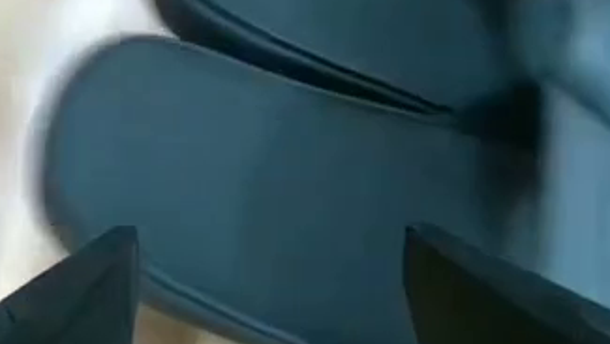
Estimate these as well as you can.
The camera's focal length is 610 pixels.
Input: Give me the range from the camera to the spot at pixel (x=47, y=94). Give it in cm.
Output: Around 23.8 centimetres.
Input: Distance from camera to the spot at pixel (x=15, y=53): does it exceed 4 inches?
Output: Yes
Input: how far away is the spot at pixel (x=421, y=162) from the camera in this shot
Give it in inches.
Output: Looks like 7.8 inches.
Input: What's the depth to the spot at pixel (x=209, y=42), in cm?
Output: The camera is 19.8 centimetres from the spot at pixel (x=209, y=42).
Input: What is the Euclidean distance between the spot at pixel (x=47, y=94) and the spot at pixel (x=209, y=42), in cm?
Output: That's roughly 8.5 centimetres.
